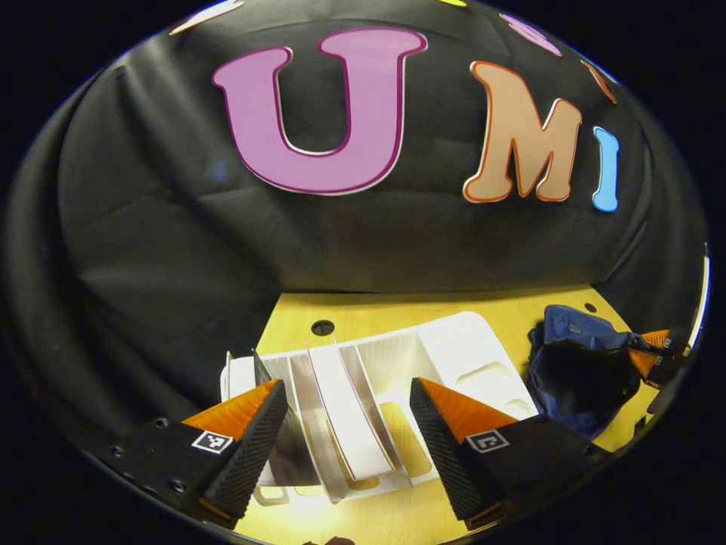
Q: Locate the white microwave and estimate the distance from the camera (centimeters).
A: no white microwave visible
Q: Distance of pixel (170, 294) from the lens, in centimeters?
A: approx. 40.1 centimetres
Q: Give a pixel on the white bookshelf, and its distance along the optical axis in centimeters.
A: (456, 356), 25.3 centimetres
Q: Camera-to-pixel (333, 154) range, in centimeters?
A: approx. 30.5 centimetres
